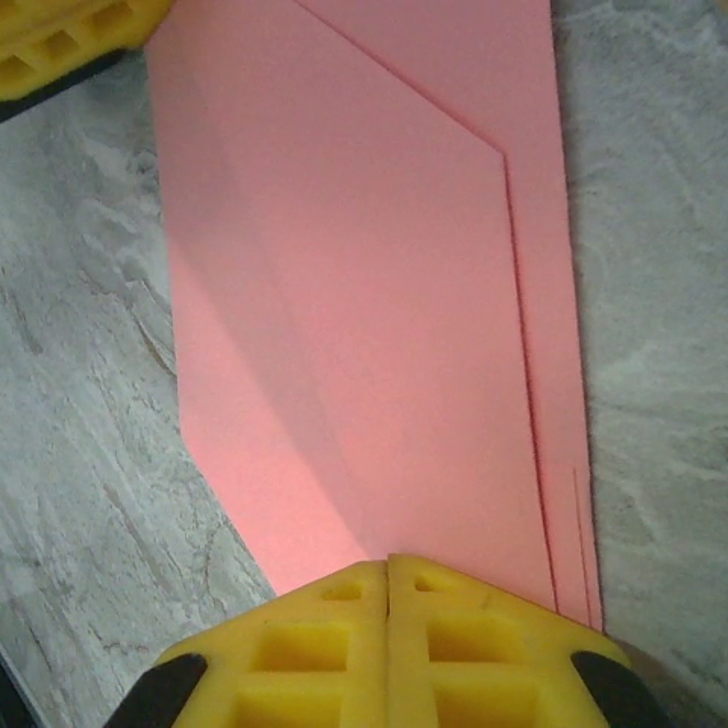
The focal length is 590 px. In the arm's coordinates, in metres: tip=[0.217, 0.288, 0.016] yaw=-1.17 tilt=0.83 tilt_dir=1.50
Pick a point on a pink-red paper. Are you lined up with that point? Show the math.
Pink-red paper: pixel (361, 150)
Spot straight below the gripper: (404, 581)
Gap right in the image ≈ -0.002 m
Gap up in the image ≈ 0.067 m
Image right, in the arm's axes = (cos(yaw), sin(yaw)) = (cos(-1.17), sin(-1.17)) = (0.390, -0.921)
Image up, in the arm's axes = (-sin(yaw), cos(yaw)) = (0.921, 0.390)
Move = gap right * image right + gap up * image up = -0.002 * (0.390, -0.921) + 0.067 * (0.921, 0.390) = (0.061, 0.028) m
Goal = tip + move = (0.217, 0.288) + (0.061, 0.028) = (0.278, 0.316) m
Distance to move = sqrt(0.061^2 + 0.028^2) = 0.067 m
Lined up (within 0.02 m)? 0.067 >= 0.02, so no
